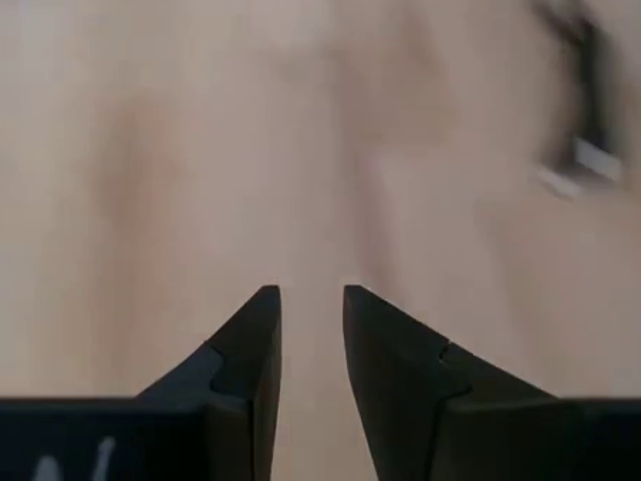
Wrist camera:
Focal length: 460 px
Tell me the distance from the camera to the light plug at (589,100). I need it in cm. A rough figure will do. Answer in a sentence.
From the lens, the light plug at (589,100) is about 23 cm away.
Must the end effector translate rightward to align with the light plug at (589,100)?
Yes
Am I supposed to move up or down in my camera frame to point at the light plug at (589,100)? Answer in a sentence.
In the camera picture, the jaws need to travel toward the light plug at (589,100) by going up.
